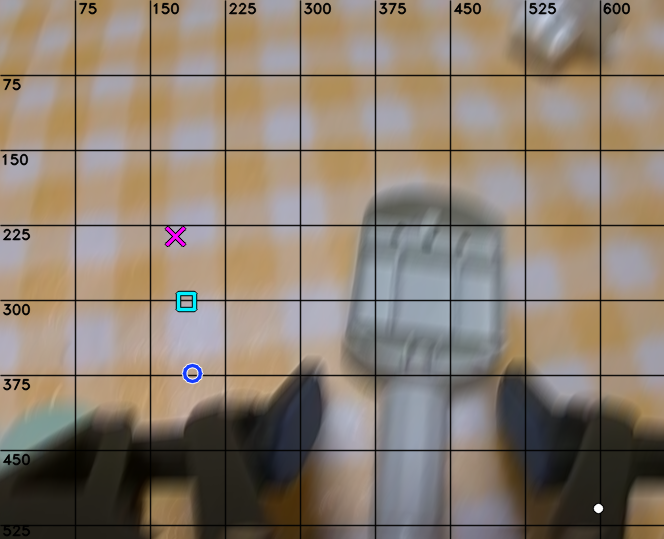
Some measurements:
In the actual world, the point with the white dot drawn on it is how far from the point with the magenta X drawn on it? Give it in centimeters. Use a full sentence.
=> As the crow flies, the point with the white dot drawn on it to the point with the magenta X drawn on it is 17.0 centimeters.
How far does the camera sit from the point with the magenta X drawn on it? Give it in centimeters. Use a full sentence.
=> The photo places the point with the magenta X drawn on it at a depth of 20.3 centimeters.
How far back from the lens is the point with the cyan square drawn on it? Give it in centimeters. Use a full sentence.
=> The camera is separated from the point with the cyan square drawn on it by 19.2 centimeters.
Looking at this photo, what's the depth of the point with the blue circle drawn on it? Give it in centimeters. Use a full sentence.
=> Relative to the camera, the point with the blue circle drawn on it sits at a depth of 18.1 centimeters.
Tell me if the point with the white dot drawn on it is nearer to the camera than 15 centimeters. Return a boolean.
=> True
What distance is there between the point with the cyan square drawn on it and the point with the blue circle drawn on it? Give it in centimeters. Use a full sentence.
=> Between the point with the cyan square drawn on it and the point with the blue circle drawn on it, the distance is 2.6 centimeters.
